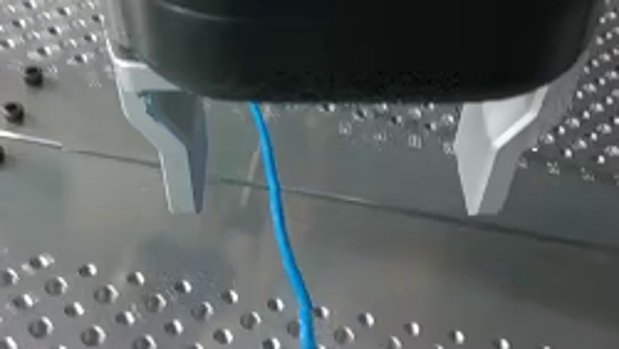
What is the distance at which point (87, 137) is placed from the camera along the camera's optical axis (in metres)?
0.367

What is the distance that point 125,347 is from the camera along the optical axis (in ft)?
0.957

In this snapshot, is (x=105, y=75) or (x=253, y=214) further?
(x=105, y=75)

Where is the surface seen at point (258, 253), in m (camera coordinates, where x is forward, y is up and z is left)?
(0.339, -0.036, 0.023)

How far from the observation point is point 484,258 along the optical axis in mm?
368

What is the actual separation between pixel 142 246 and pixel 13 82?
0.125 metres

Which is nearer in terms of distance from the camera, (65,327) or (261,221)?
(65,327)

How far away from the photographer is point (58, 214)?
0.329 meters

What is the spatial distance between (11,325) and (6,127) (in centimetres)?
11.3

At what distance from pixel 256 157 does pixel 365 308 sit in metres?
0.099

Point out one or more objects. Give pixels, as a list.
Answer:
- cable (290,268)

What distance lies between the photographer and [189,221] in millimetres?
343

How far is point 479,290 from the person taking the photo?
35.3cm

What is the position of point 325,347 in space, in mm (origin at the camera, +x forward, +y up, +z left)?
(312, -71, -6)

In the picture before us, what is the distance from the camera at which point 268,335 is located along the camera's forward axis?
0.310 metres

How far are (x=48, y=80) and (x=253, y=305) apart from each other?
170 mm

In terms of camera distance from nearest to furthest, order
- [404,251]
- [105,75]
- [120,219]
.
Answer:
[120,219] → [404,251] → [105,75]

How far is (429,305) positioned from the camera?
0.340 meters
